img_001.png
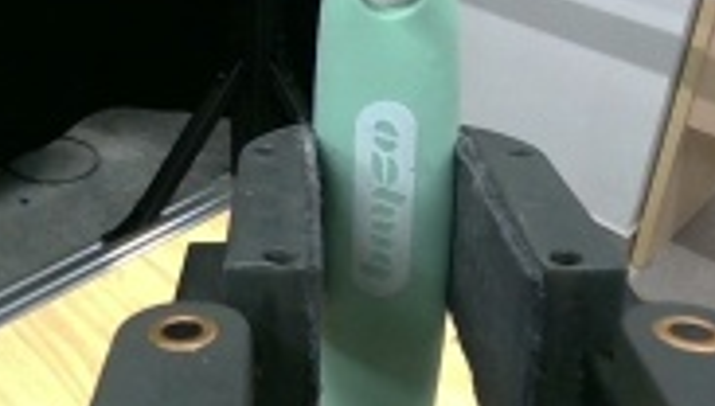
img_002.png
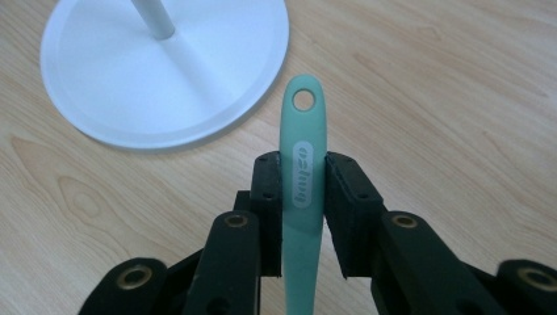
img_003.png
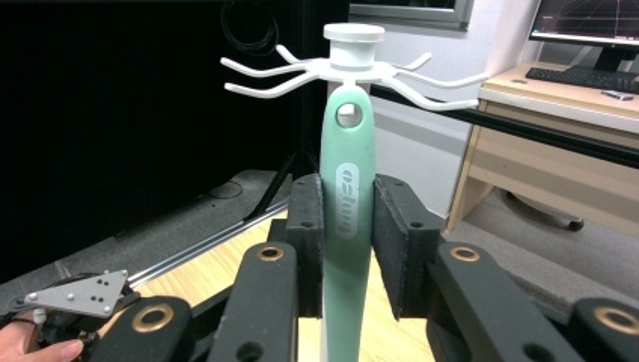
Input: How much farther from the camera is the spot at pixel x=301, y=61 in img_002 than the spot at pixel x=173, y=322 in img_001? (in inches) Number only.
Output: 6.6
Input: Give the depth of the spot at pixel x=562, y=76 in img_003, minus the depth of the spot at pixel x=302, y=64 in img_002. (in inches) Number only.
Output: 42.7
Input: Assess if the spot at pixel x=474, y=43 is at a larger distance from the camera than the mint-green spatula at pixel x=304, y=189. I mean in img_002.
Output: Yes
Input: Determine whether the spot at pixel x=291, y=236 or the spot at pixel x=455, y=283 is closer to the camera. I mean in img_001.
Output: spot at pixel x=291, y=236
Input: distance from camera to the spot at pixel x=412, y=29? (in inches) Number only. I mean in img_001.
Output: 3.7
